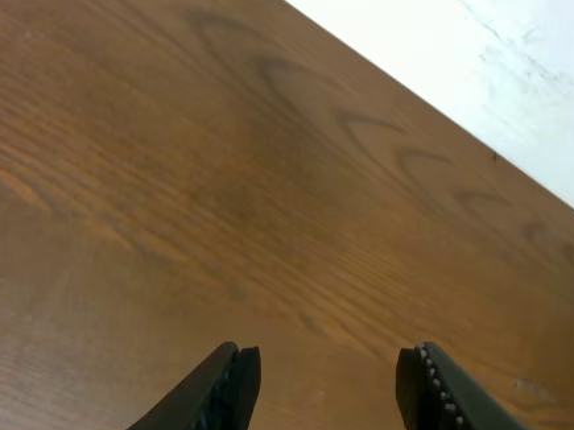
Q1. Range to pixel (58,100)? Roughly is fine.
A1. Maybe 40 cm.

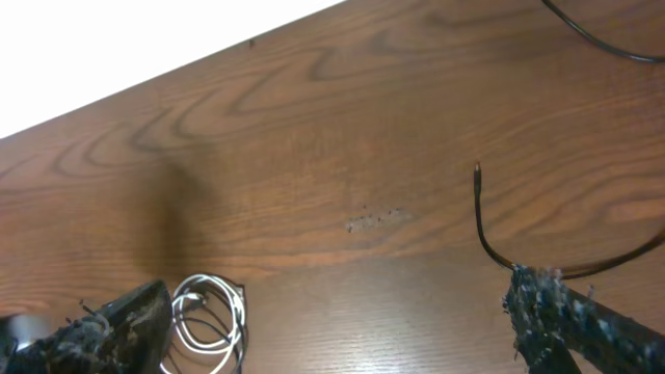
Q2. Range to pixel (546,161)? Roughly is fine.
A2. Maybe 36 cm.

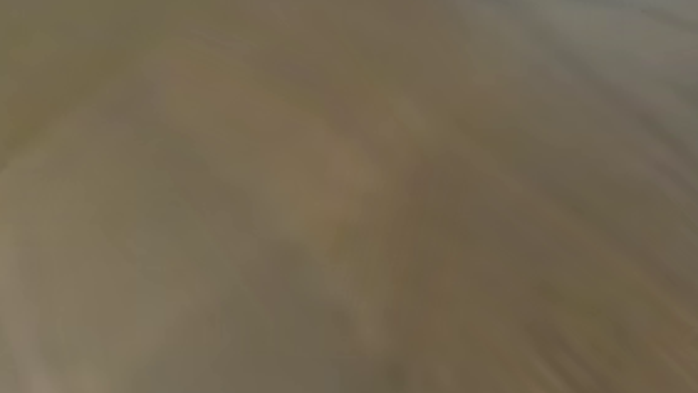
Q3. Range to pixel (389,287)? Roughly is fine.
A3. Maybe 51 cm.

